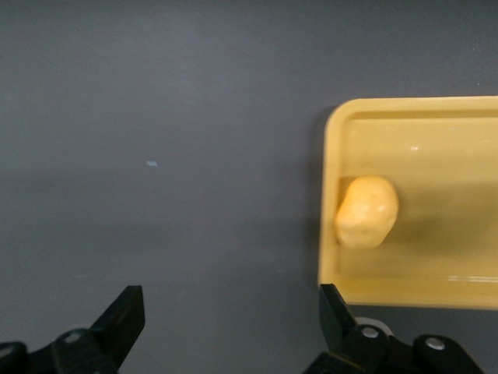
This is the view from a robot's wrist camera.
Next: overall length of the potato.
1: 329 mm
2: 90 mm
3: 172 mm
4: 47 mm
2
Is the breadth of the potato smaller than 85 mm?
1: Yes
2: No
1
Find the depth of the potato.
1: 184 mm
2: 619 mm
3: 337 mm
3
